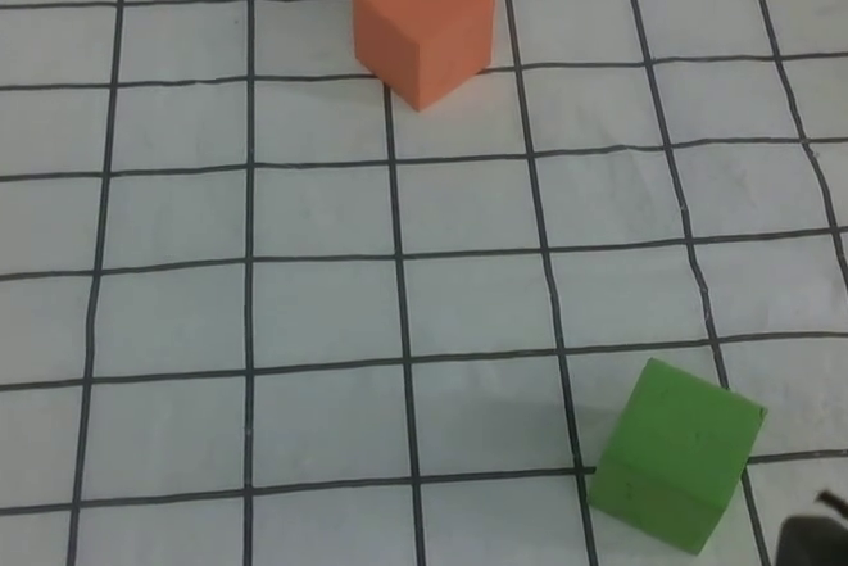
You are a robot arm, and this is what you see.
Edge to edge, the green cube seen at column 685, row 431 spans 3.5 cm.
